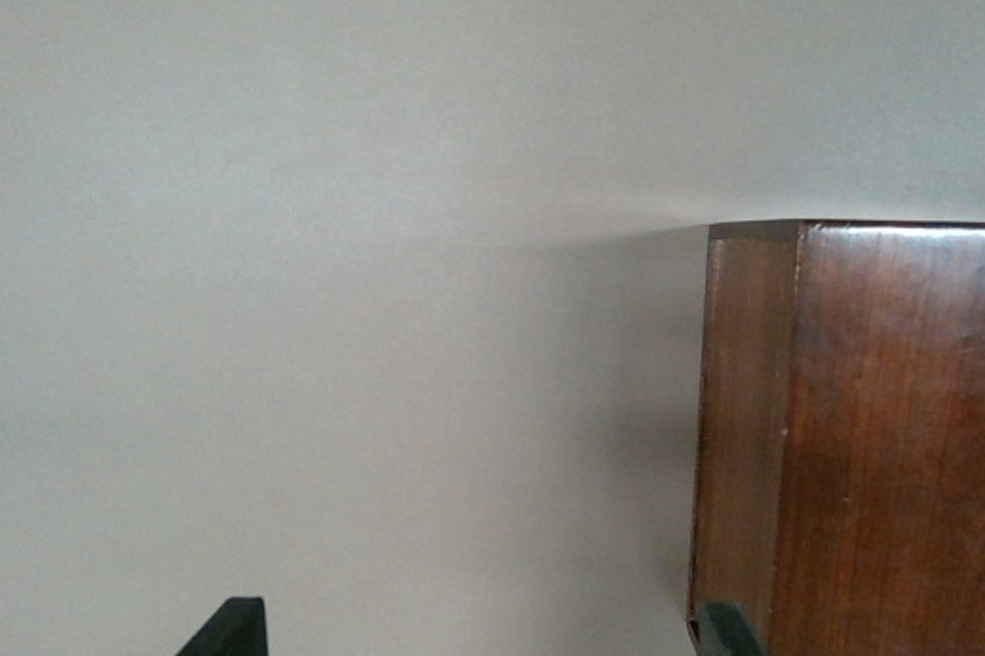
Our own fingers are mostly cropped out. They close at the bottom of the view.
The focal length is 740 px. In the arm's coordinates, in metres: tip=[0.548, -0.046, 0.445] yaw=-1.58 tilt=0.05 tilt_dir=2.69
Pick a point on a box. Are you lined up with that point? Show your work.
Box: pixel (942, 468)
Where the gripper would land: (528, 364)
Error right in the picture ≈ 0.232 m
Error up in the picture ≈ -0.032 m
Picture right, in the arm's axes = (cos(yaw), sin(yaw)) = (cos(-1.58), sin(-1.58)) = (-0.009, -1.000)
Picture up, in the arm's axes = (-sin(yaw), cos(yaw)) = (1.000, -0.009)
Move = error right · picture right + error up · picture up = 0.232 · (-0.009, -1.000) + (-0.032) · (1.000, -0.009) = (-0.034, -0.232) m
Goal = tip + move = (0.548, -0.046) + (-0.034, -0.232) = (0.514, -0.278) m
Distance to move = √((-0.034)² + (-0.232)²) = 0.234 m
Lined up (within 0.02 m)? 0.234 ≥ 0.02, so no
